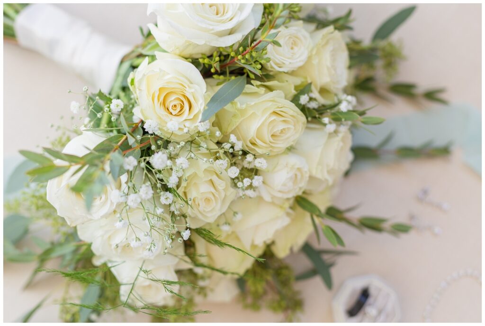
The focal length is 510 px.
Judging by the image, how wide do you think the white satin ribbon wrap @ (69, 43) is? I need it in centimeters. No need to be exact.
4 centimeters
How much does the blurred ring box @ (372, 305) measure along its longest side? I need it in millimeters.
64 millimeters
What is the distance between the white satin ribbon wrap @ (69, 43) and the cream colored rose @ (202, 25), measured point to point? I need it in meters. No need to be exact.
0.19 meters
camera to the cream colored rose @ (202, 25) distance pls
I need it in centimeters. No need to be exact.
33 centimeters
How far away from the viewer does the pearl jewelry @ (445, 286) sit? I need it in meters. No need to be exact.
0.51 meters
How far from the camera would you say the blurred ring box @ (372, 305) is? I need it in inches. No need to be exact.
19 inches
